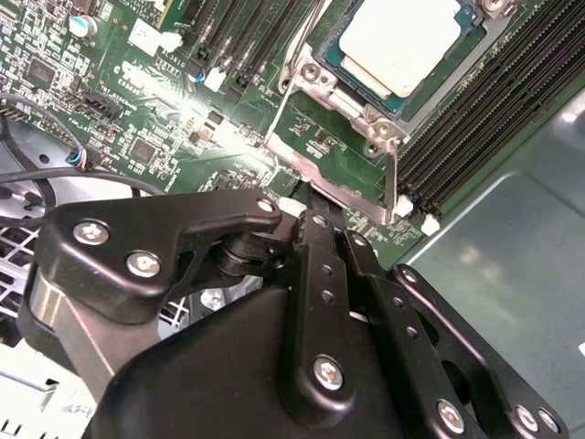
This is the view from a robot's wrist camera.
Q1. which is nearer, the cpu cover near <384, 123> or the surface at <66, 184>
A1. cpu cover near <384, 123>

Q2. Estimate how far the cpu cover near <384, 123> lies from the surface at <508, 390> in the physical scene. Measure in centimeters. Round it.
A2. 13

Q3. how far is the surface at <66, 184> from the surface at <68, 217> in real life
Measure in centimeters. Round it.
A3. 18

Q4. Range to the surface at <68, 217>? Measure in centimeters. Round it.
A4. 7

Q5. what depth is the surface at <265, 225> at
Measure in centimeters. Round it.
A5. 11

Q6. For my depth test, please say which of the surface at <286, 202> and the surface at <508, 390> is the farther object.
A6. surface at <286, 202>

